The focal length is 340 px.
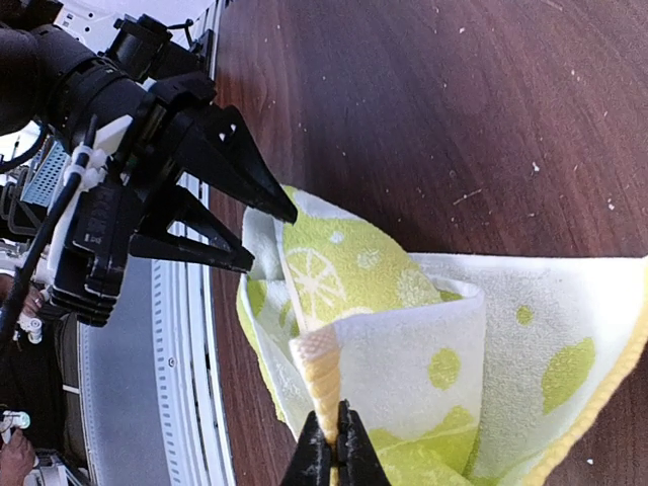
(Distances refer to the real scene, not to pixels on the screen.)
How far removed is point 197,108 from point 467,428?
0.693ft

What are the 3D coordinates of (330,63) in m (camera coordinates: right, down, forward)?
(0.001, -0.158, 0.279)

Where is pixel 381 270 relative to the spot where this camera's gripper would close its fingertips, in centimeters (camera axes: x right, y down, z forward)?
(2.6, -3.9, 8.9)

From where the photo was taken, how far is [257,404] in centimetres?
24.9

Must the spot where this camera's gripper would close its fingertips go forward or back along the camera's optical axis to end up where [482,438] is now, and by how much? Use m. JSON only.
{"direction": "forward", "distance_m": 0.057}

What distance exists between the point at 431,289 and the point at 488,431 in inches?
3.34

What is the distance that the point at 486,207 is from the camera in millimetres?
177

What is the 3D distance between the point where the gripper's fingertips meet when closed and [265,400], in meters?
0.176

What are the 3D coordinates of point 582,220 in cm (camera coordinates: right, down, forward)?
(13.0, -1.1, 14.3)

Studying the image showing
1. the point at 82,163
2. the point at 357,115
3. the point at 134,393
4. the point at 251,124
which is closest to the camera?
the point at 82,163

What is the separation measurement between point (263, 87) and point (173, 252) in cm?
22.5

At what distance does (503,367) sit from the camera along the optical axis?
15.4 centimetres

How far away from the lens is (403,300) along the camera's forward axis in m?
0.169

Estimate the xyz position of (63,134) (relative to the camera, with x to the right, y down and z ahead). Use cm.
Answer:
(-14.7, -5.9, 14.4)

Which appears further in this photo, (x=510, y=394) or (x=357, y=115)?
(x=357, y=115)

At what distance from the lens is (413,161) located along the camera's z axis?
0.211 m

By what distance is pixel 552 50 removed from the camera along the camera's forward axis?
0.163 metres

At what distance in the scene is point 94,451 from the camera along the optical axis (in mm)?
479

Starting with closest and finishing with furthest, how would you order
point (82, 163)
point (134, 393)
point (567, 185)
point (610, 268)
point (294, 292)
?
point (82, 163) → point (610, 268) → point (567, 185) → point (294, 292) → point (134, 393)

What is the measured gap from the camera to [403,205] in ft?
0.689

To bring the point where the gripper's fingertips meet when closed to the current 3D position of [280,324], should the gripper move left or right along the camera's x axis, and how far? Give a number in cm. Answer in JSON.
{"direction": "left", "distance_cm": 3.3}

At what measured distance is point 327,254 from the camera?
0.201 meters

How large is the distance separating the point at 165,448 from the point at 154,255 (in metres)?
0.283

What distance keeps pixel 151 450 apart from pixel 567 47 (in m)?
0.567

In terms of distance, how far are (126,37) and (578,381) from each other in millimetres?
535

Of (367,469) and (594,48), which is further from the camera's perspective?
(594,48)
